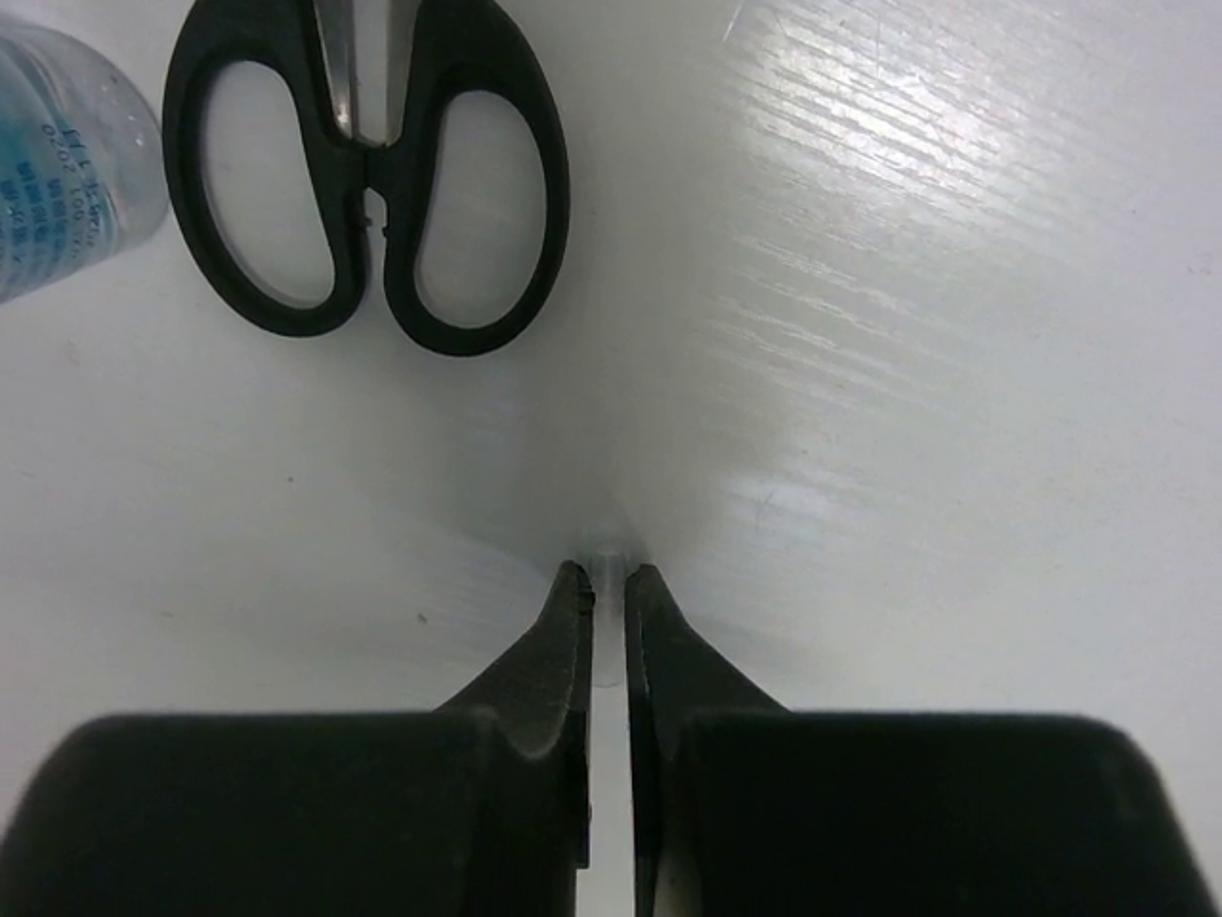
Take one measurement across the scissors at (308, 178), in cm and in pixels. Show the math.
Real size ≈ 5.8 cm
Endpoints: (168, 178), (568, 178)
Size in pixels = 568 - 168 = 400 px
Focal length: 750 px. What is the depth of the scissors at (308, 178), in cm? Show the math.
Distance = focal length · real size / size in pixels = 750 · 5.8 / 400 = 10.9 cm
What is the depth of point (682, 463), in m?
0.134
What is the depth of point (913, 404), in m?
0.127
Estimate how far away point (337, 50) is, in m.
0.101
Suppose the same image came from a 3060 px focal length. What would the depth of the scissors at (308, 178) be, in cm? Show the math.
Distance = focal length · real size / size in pixels = 3060 · 5.8 / 400 = 44.4 cm
